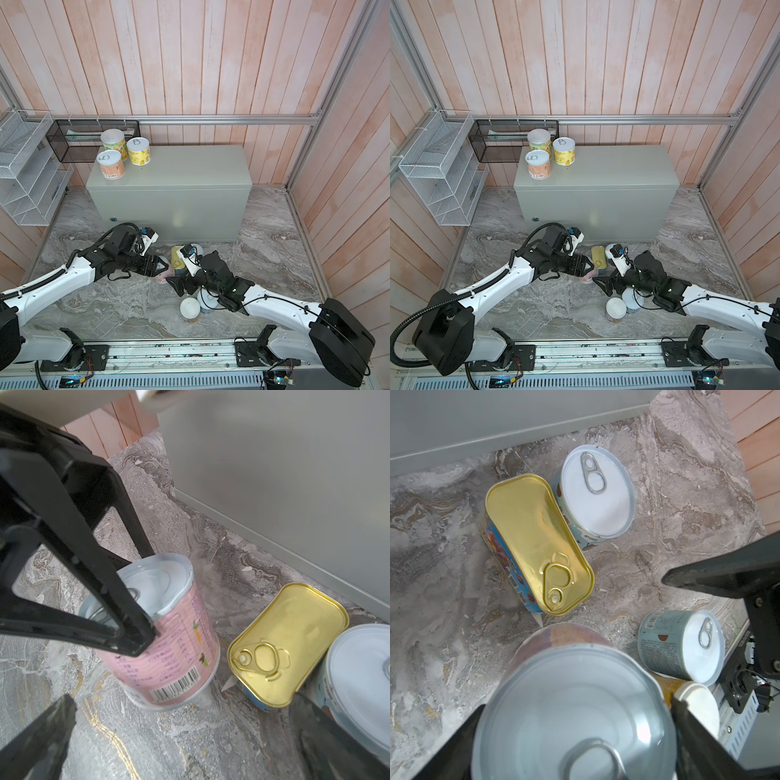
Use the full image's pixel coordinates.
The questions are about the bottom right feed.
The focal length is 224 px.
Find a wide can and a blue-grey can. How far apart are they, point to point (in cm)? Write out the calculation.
Wide can: at (597, 494), depth: about 19.0 cm
Blue-grey can: at (680, 647), depth: about 22.4 cm
Difference across the image: about 15.5 cm
Depth difference = 22.4 - 19.0 = 3.4 cm
Total distance = sqrt(difference across the image^2 + depth difference^2) = sqrt(15.5^2 + 3.4^2) = 15.9 cm
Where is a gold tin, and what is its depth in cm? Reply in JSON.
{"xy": [538, 543], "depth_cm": 17.2}
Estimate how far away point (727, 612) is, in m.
0.385
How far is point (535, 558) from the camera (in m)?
0.169
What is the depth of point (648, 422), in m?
0.329
